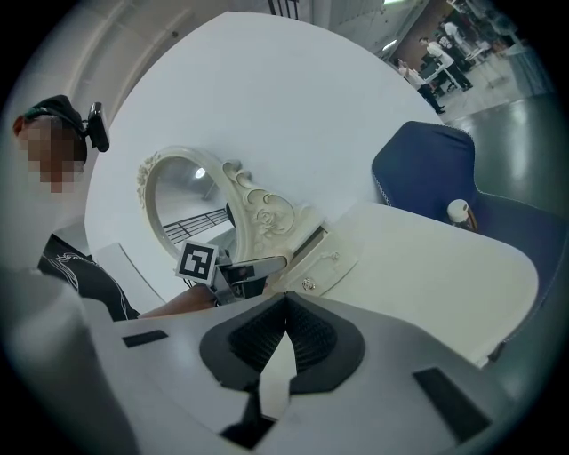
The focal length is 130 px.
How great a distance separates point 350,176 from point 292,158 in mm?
200

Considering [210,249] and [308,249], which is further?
[308,249]

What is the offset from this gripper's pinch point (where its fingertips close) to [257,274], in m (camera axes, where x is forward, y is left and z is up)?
(0.123, 0.042, -0.032)

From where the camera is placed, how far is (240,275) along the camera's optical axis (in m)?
0.220

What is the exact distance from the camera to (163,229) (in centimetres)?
57.0

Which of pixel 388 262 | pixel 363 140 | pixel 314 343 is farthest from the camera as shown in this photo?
pixel 363 140

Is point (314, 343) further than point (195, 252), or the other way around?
point (195, 252)

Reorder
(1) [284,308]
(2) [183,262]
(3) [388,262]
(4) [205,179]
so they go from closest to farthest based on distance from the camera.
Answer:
(1) [284,308] < (3) [388,262] < (2) [183,262] < (4) [205,179]

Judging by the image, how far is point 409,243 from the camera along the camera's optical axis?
0.494 ft

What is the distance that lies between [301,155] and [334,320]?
45.0 cm

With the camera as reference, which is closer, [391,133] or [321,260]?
[321,260]

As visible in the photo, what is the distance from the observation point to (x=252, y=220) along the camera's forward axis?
45.1 cm

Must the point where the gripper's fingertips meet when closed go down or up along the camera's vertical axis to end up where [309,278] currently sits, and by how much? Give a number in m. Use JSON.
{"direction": "down", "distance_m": 0.040}

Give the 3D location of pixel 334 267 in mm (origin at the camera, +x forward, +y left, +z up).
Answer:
(224, -88, -73)

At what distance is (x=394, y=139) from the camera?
1.096 feet

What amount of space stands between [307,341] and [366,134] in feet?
1.784

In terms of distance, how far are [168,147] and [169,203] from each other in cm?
25.7

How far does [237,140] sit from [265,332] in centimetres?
53.3

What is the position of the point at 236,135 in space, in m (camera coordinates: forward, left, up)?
(0.415, 0.171, 0.327)

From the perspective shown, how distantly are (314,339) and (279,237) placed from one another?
0.388 metres

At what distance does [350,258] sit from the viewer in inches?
8.79

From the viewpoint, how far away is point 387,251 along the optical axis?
180 mm

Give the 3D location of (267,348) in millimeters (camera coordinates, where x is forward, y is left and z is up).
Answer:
(76, 12, -87)

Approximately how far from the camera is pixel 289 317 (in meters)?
0.094

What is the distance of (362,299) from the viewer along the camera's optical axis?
161mm

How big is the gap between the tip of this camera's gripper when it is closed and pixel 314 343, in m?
0.051

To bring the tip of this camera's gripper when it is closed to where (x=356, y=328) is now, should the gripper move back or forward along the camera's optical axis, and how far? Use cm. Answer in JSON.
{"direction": "back", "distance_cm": 5.2}
